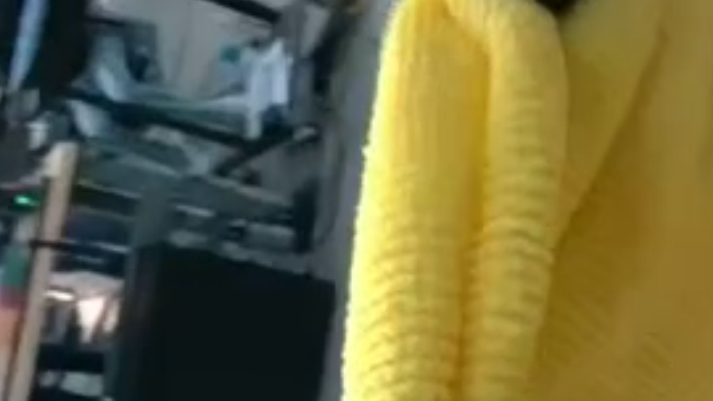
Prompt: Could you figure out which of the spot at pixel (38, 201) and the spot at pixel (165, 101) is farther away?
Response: spot at pixel (165, 101)

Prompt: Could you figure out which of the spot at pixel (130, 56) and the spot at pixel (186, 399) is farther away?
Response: spot at pixel (130, 56)

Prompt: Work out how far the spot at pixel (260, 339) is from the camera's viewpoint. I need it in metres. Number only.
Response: 2.53

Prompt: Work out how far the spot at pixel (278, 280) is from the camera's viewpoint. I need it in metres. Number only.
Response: 2.58

